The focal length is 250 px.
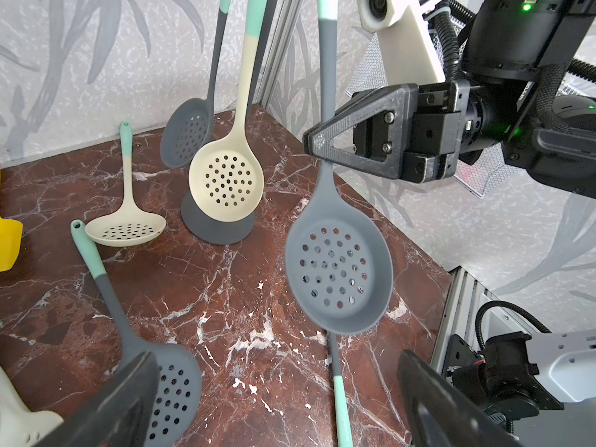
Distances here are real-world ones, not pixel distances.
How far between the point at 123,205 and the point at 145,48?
28.5 cm

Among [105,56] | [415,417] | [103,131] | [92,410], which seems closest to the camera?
[92,410]

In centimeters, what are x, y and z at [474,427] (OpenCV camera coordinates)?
(4.2, 4.6, 6.4)

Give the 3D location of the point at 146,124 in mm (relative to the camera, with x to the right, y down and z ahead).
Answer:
(-339, -205, 532)

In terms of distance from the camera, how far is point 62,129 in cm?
41.3

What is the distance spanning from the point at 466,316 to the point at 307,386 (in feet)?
1.403

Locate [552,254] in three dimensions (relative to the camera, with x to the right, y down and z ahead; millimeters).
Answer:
(543, 62, 584)

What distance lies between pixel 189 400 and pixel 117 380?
0.260 metres

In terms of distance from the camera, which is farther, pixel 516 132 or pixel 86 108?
pixel 86 108

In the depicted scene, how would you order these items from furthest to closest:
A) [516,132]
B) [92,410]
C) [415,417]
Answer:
[516,132] > [415,417] > [92,410]

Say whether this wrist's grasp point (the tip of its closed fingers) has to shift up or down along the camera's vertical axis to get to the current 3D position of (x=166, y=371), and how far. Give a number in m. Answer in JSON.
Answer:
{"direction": "down", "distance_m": 0.105}

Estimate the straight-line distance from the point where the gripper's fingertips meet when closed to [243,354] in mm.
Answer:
296

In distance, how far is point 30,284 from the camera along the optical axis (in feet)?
0.956

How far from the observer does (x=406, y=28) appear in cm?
19.1

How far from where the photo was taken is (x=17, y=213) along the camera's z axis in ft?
1.073

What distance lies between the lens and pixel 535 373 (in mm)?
348

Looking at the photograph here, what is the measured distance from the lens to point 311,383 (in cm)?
37.3

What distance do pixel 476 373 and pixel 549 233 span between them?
0.350 metres

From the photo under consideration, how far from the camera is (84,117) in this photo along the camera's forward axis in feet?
1.414

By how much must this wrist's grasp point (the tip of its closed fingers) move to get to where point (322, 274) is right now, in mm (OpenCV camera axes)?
(27, -9, 120)

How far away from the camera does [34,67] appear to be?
1.112 feet

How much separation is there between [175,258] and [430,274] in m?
0.574

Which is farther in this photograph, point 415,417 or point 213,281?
point 213,281

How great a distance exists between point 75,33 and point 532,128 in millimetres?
582

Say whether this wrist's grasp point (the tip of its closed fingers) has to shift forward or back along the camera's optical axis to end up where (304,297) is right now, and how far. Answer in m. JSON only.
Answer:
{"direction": "forward", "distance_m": 0.106}

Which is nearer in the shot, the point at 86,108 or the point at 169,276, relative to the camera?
the point at 169,276

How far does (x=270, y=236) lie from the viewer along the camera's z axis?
49.6 cm
